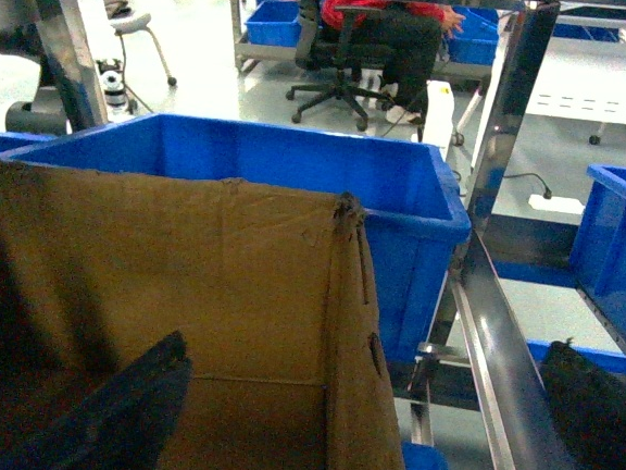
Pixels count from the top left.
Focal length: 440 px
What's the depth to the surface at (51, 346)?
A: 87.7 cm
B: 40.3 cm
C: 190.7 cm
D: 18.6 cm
B: 40.3 cm
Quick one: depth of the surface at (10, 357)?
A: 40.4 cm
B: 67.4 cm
A: 40.4 cm
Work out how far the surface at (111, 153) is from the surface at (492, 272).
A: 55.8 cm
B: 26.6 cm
A: 55.8 cm
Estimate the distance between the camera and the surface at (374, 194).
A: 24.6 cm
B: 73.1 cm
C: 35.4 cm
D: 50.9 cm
B: 73.1 cm
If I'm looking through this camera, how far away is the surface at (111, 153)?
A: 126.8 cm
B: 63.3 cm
B: 63.3 cm
